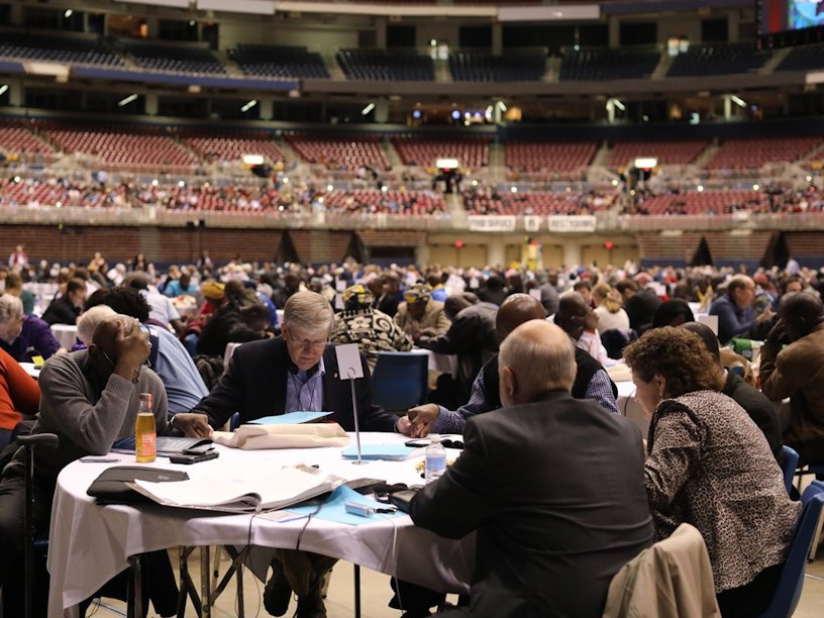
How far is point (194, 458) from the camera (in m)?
3.990
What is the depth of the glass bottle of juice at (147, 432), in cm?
394.5
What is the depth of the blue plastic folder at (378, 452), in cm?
419.9
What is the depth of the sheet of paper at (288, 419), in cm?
443.0
